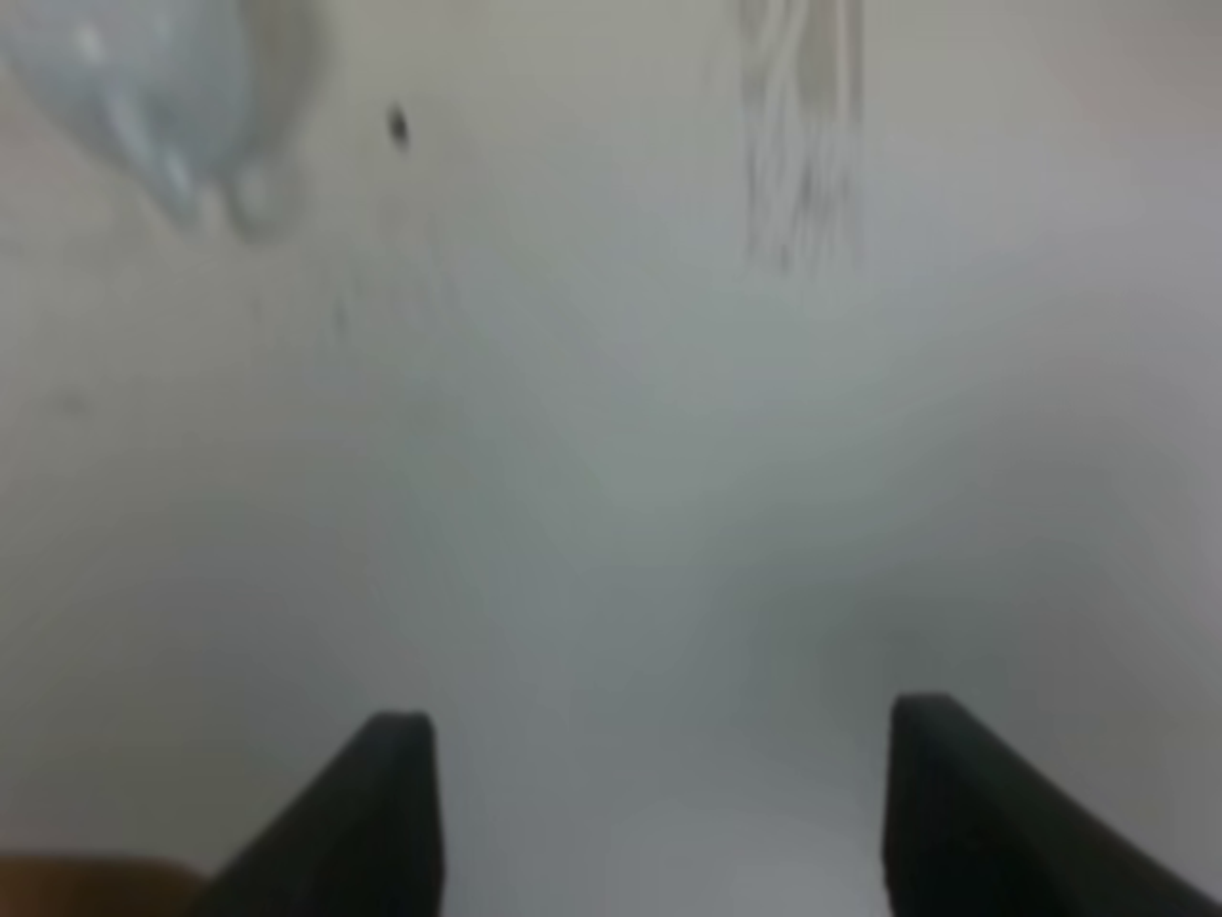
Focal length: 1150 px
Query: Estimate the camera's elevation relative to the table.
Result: 335 millimetres
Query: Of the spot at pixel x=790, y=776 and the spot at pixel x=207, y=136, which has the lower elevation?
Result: the spot at pixel x=790, y=776
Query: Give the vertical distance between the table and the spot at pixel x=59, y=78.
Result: 68 millimetres
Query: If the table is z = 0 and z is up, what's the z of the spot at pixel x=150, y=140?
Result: 42 millimetres
